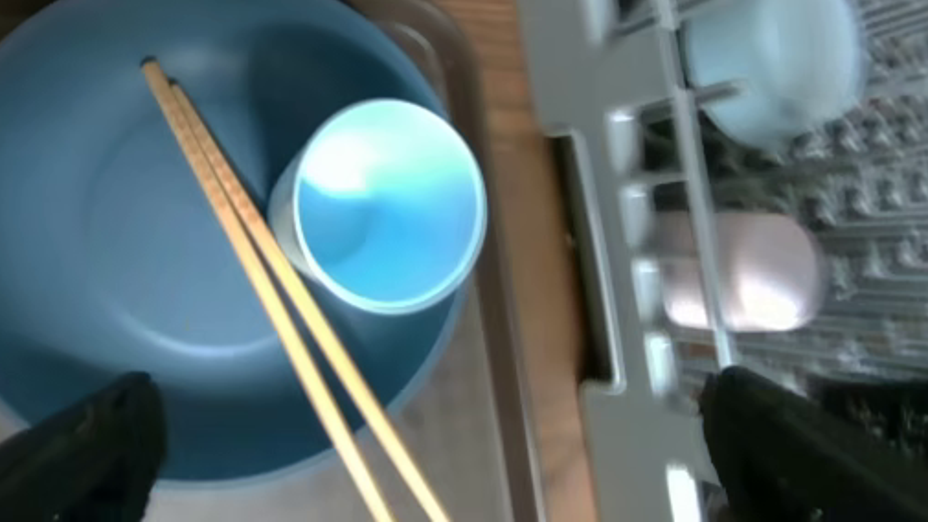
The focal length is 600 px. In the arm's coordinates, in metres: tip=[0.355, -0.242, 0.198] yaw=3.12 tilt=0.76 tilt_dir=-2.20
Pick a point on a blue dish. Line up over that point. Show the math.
Blue dish: at (21, 265)
Going straight down, the gripper lands at: (215, 321)
Error right in the picture ≈ -0.074 m
Error up in the picture ≈ 0.022 m
Picture right, in the arm's axes = (cos(yaw), sin(yaw)) = (cos(3.12), sin(3.12)) = (-1.000, 0.022)
Picture up, in the arm's axes = (-sin(yaw), cos(yaw)) = (-0.022, -1.000)
Move = error right × picture right + error up × picture up = -0.074 × (-1.000, 0.022) + 0.022 × (-0.022, -1.000) = (0.074, -0.024) m
Target = tip + move = (0.355, -0.242) + (0.074, -0.024) = (0.429, -0.266) m
Length of the move = √(0.074² + (-0.024)²) = 0.078 m
Lined up before moving (within 0.02 m)? 0.078 ≥ 0.02, so no
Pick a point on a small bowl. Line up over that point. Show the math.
Small bowl: at (774, 35)
Going straight down, the gripper lands at: (215, 321)
Error right in the picture ≈ 0.270 m
Error up in the picture ≈ 0.155 m
Picture right, in the arm's axes = (cos(yaw), sin(yaw)) = (cos(3.12), sin(3.12)) = (-1.000, 0.022)
Picture up, in the arm's axes = (-sin(yaw), cos(yaw)) = (-0.022, -1.000)
Move = error right × picture right + error up × picture up = 0.270 × (-1.000, 0.022) + 0.155 × (-0.022, -1.000) = (-0.273, -0.149) m
Target = tip + move = (0.355, -0.242) + (-0.273, -0.149) = (0.082, -0.391) m
Length of the move = √((-0.273)² + (-0.149)²) = 0.311 m
Lined up before moving (within 0.02 m)? 0.311 ≥ 0.02, so no
